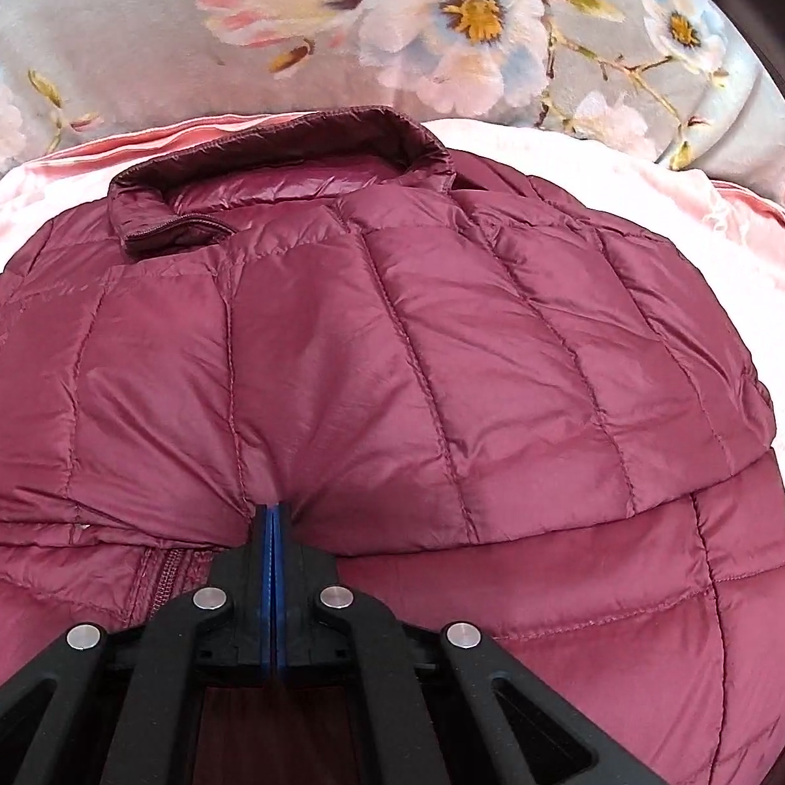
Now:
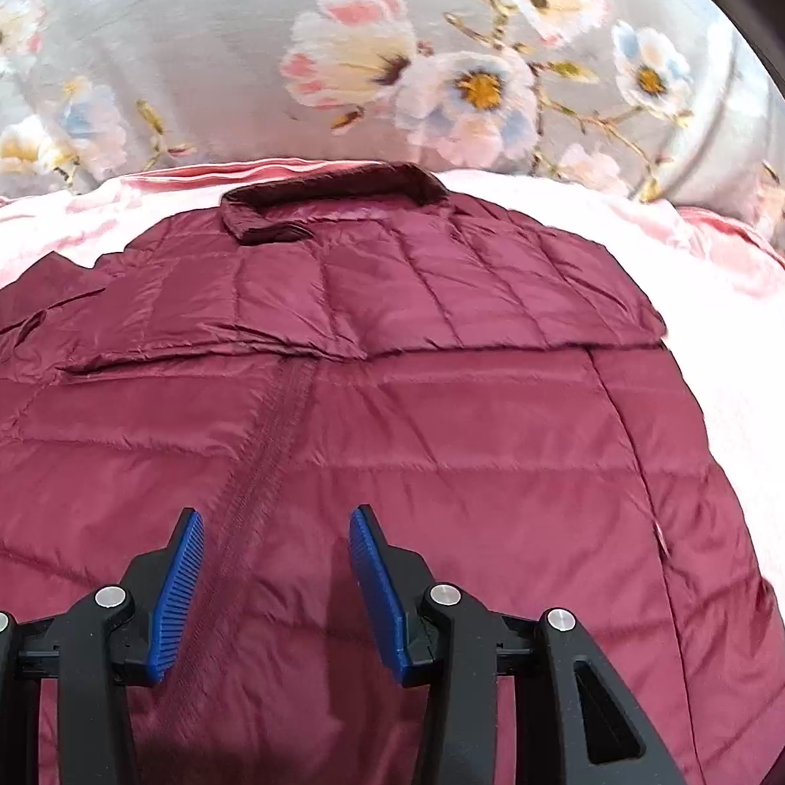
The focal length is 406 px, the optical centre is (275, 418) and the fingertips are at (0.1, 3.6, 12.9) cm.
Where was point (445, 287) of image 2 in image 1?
[452, 364]
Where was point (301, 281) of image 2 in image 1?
[179, 359]
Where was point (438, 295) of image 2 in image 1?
[439, 388]
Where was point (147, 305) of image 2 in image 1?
out of view
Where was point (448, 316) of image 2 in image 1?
[457, 457]
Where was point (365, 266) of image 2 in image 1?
[297, 308]
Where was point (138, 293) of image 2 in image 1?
out of view
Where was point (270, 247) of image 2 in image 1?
[153, 267]
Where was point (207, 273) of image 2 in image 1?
[49, 337]
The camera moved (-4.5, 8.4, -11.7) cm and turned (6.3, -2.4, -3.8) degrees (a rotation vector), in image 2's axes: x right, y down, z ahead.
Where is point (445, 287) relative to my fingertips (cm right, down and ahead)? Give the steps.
In image 1: (452, 364)
Lens distortion: too large to triangulate
Estimated depth ≈ 23.4 cm
Right of the camera ≈ 10.9 cm
Down from the camera ≈ -8.4 cm
Offset = (right, down, depth) - fingertips = (10.9, -8.4, 23.4) - (0.1, 3.6, 12.9) = (10.8, -12.0, 10.5) cm
Would the fingertips close on that exact spot? no
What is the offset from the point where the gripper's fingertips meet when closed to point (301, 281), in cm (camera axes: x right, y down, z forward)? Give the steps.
In image 1: (179, 359)
Lens distortion: small
Without the rotation = (179, 359) rotated by (-6.3, 2.4, 3.8) degrees = (200, 399)
Disparity in y = 399 - 281 = 118 px
Pixels from centre = 399 - 418 = -19 px
Depth = (focal length · move down - pixels from centre · move ahead) / disparity = (406 · 8.4 - (-19) · (-11.7)) / 118 = (3410.4 - 222.3) / 118 = 3188.1 / 118 = 27.0 cm
Right of the camera ≈ 1.8 cm
Down from the camera ≈ -9.5 cm
Offset = (right, down, depth) - fingertips = (1.8, -9.5, 27.0) - (0.1, 3.6, 12.9) = (1.7, -13.1, 14.1) cm
Would the fingertips close on that exact spot? no
